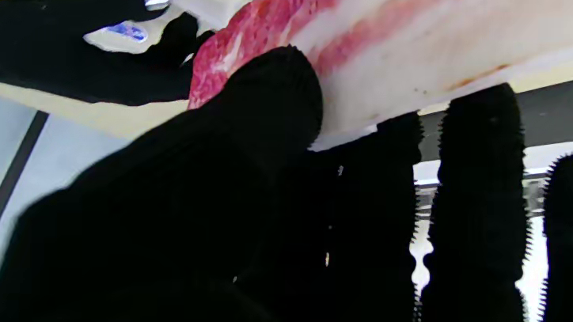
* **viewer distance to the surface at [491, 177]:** 0.109 m
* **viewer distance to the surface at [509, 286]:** 0.107 m
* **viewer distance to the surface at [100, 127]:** 0.954 m
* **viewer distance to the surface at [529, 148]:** 0.470 m
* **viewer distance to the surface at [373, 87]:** 0.108 m
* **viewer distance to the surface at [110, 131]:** 0.967 m
